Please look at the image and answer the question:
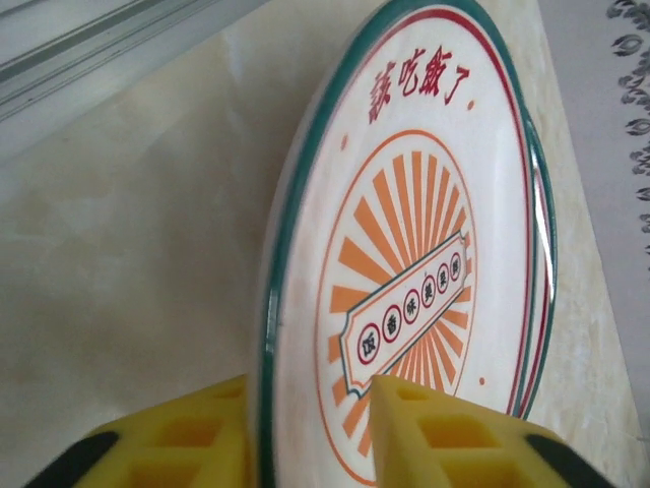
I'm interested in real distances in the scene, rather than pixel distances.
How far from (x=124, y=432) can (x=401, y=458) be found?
45 mm

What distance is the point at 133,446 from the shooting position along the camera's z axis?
6.0 centimetres

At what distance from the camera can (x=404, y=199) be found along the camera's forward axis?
0.394 feet

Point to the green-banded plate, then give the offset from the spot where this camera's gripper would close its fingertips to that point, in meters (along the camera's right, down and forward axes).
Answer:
(406, 255), offset (0.027, -0.032, 0.030)

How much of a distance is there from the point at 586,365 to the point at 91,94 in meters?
0.416

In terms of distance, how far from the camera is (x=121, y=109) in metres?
0.101

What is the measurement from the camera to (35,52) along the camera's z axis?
90 mm

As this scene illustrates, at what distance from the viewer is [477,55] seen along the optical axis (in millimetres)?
125

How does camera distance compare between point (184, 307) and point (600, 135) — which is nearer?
point (184, 307)

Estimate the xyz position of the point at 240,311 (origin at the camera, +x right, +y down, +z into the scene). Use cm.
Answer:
(-2.4, 2.0, 12.5)

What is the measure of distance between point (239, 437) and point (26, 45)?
96mm

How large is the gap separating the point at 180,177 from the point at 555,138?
11.15 inches

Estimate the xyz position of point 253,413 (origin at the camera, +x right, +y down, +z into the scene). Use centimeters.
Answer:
(-1.1, 2.9, 7.0)

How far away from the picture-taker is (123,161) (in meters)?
0.102

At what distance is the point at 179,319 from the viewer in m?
0.112

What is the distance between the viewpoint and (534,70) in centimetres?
26.3

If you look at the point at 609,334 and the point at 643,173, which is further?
the point at 609,334
